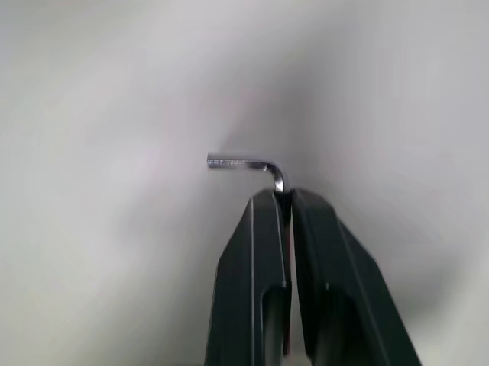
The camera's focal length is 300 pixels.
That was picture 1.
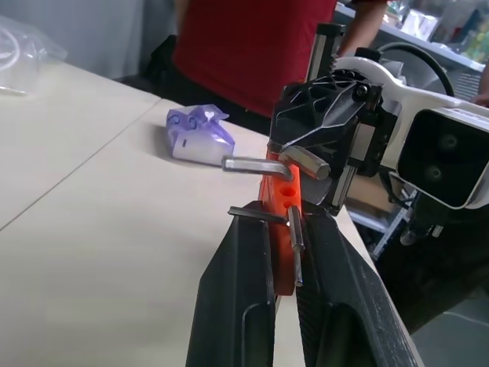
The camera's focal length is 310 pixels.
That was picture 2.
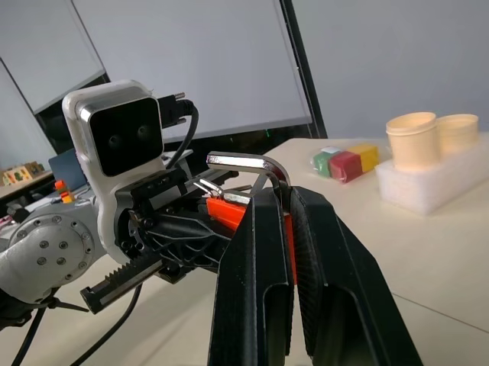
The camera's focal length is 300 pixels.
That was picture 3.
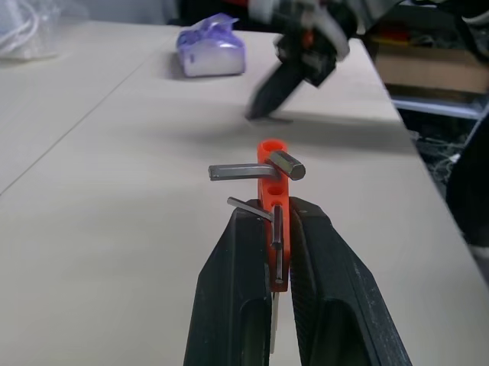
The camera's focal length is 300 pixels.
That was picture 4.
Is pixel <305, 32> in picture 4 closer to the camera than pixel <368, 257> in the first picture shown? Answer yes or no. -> no
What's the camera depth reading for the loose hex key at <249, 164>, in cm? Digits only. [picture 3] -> 10.7
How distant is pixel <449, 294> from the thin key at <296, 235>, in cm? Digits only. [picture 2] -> 103.7
